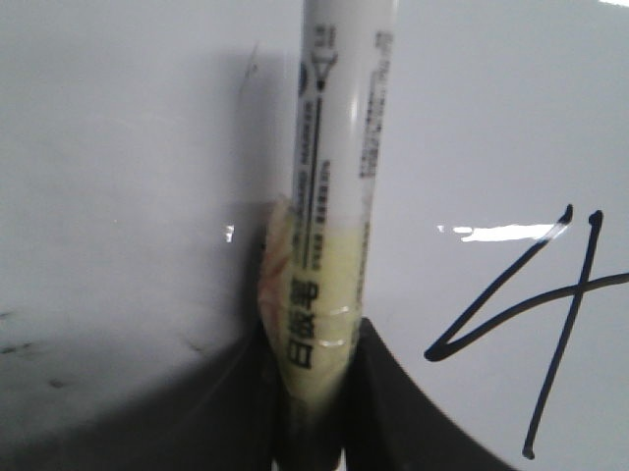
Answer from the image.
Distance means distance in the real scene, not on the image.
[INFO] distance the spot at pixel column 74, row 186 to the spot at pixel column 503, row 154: 10.8 cm
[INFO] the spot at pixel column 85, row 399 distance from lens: 11.2 cm
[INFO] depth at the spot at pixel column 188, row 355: 11.7 cm
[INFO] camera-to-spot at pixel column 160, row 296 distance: 11.3 cm
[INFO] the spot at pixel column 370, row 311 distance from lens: 13.1 cm
